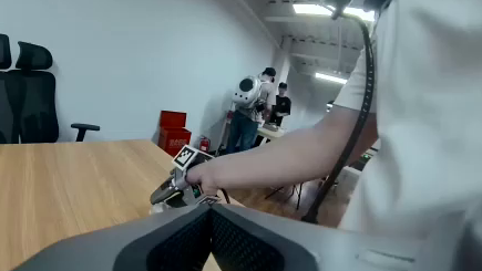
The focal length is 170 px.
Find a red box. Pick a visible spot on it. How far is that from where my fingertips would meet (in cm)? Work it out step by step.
Where the fingertips would meet: pixel (229, 204), depth ≈ 11.0 cm
Red box: pixel (174, 135), depth ≈ 174.7 cm
Forward = object depth − fingertip depth = 174.7 − 11.0 = 163.7 cm
Right of the fingertips ≈ -46.8 cm
Down from the fingertips ≈ 2.6 cm
Distance = √(forward² + right² + down²) = √(163.7² + (-46.8)² + 2.6²) = 170.3 cm
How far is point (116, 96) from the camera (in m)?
1.32
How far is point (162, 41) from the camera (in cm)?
142.0
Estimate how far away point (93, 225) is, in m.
0.30
